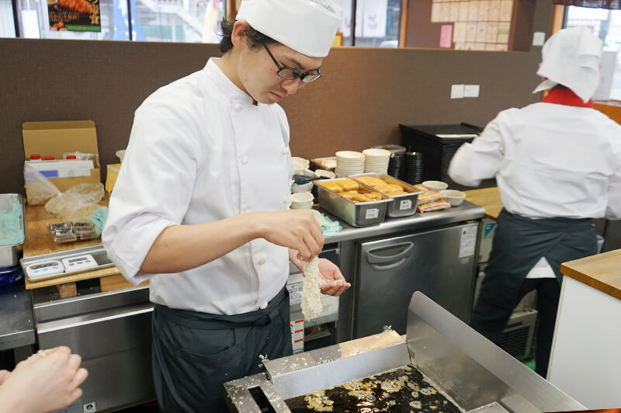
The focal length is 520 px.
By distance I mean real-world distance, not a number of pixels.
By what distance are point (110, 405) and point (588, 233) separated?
2.20 m

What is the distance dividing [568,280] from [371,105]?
6.43ft

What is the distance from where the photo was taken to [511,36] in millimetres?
3932

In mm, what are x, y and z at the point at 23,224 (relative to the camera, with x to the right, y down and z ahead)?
(-1149, 73, 2094)

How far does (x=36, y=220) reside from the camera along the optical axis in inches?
89.4

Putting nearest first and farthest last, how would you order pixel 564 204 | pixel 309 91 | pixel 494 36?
pixel 564 204 → pixel 309 91 → pixel 494 36

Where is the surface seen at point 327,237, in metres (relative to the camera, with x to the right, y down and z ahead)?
(0.08, 0.14, 2.39)

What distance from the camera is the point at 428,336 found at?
4.45 ft

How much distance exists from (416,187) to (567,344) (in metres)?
1.35

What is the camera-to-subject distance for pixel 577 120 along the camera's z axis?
229cm

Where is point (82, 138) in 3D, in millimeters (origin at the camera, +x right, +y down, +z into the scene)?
(-1098, -327, 2518)

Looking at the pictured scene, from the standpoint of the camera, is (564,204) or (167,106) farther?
(564,204)

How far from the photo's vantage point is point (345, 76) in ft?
10.5

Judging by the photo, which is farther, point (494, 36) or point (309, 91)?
point (494, 36)

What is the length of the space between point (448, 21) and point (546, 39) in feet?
6.39

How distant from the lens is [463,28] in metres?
4.92

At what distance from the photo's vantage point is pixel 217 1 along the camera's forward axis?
663cm

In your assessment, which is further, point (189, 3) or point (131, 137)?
point (189, 3)

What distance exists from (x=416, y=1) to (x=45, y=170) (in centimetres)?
655

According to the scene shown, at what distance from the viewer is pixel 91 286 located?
1999 mm

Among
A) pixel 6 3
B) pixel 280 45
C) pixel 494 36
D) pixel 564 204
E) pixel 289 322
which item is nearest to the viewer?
pixel 280 45

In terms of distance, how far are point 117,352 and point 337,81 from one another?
1988 millimetres

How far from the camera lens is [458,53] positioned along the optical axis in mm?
3570
